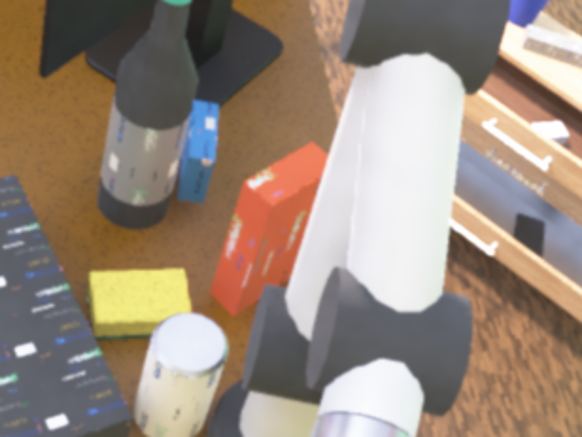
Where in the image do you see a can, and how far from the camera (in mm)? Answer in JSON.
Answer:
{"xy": [180, 377], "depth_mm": 912}

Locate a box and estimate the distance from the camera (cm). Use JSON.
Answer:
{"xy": [269, 227], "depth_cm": 101.5}

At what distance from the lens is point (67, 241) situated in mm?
1122

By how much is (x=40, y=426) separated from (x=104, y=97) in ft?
1.55

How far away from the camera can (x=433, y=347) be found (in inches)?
29.20

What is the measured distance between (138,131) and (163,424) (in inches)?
10.97

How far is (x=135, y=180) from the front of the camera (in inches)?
43.14

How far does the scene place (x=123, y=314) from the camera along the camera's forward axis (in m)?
1.04

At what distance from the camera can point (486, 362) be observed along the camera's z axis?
2274 mm

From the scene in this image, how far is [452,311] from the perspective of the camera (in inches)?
29.82

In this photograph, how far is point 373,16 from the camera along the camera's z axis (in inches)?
28.24

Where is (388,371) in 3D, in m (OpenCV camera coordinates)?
(0.066, 0.104, 0.735)

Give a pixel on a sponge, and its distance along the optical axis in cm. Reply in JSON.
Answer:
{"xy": [135, 301], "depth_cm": 105.4}

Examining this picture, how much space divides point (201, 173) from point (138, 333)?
0.649 ft

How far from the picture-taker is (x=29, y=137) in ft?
3.94

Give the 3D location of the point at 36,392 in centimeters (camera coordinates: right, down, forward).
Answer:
(-21.8, 14.9, 94.0)
